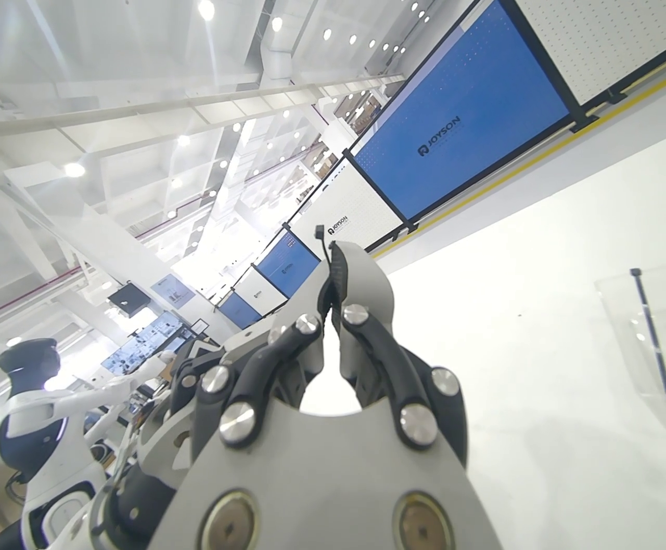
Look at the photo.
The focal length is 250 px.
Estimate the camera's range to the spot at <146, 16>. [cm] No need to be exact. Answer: Roughly 435 cm from the viewpoint.
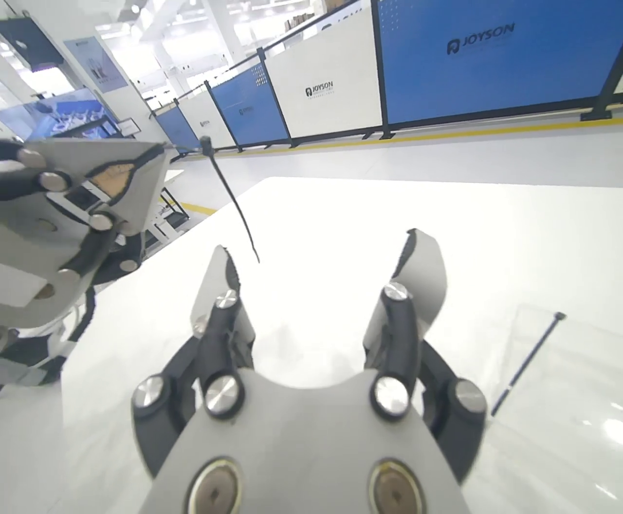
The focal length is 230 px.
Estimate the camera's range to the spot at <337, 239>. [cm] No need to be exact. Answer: Roughly 36 cm from the viewpoint.
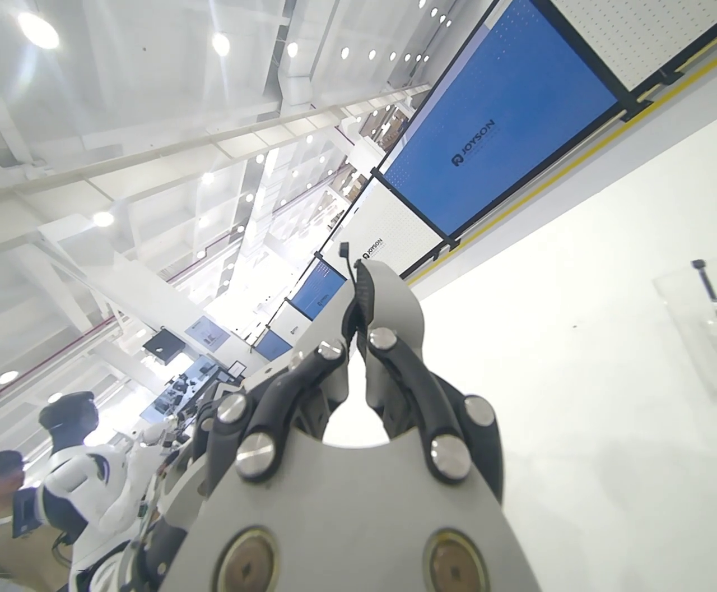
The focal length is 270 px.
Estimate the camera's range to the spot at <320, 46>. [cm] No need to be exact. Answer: Roughly 687 cm from the viewpoint.
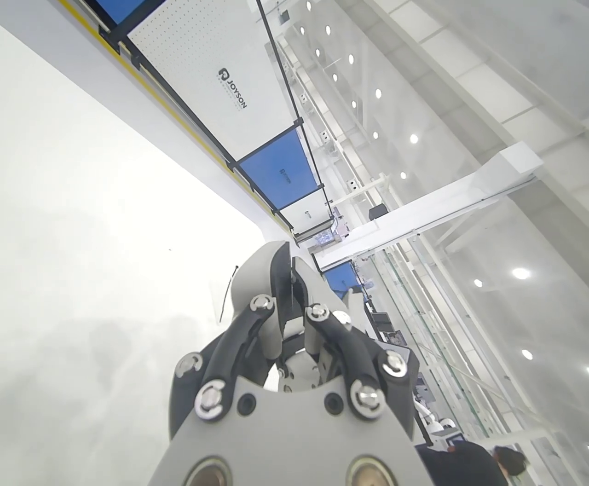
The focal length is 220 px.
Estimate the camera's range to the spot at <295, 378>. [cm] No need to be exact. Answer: Roughly 18 cm from the viewpoint.
